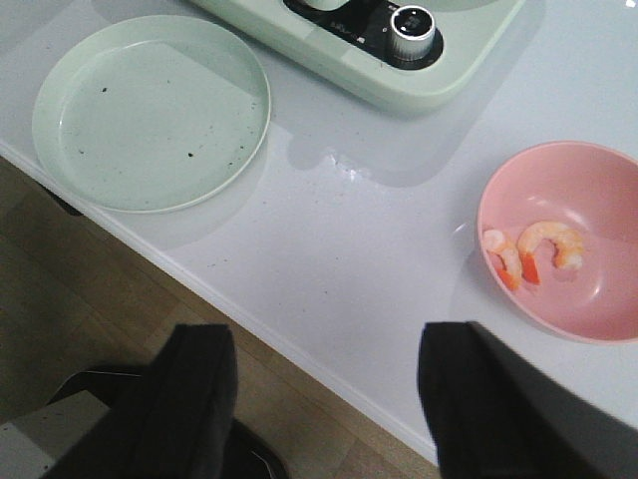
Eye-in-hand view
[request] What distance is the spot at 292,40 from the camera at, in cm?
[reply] 37.3
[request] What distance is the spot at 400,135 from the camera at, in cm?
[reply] 40.6
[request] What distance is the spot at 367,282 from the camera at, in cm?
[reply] 36.0
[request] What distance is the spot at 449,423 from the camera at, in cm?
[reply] 9.1
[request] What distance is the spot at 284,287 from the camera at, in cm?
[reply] 35.8
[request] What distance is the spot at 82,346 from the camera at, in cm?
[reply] 113.1
